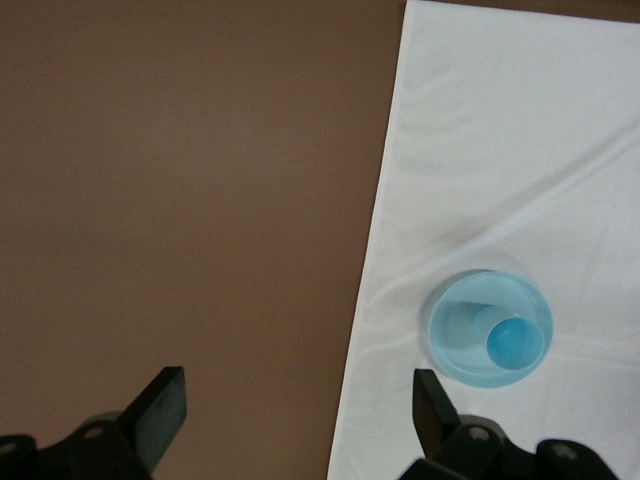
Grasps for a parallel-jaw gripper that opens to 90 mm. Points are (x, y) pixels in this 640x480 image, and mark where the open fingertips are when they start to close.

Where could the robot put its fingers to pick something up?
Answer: [[489, 361], [531, 314]]

